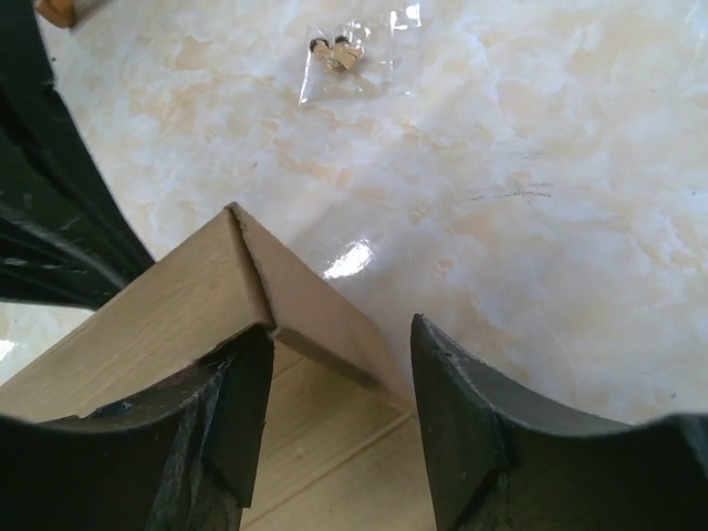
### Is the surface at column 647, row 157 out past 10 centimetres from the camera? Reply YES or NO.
YES

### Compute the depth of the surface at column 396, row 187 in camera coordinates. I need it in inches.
8.4 inches

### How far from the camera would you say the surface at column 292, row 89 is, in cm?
26.0 centimetres

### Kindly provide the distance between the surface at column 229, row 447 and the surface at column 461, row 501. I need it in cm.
4.9 centimetres

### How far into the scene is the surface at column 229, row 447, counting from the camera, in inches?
3.6 inches

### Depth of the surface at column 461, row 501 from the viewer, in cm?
8.5 centimetres

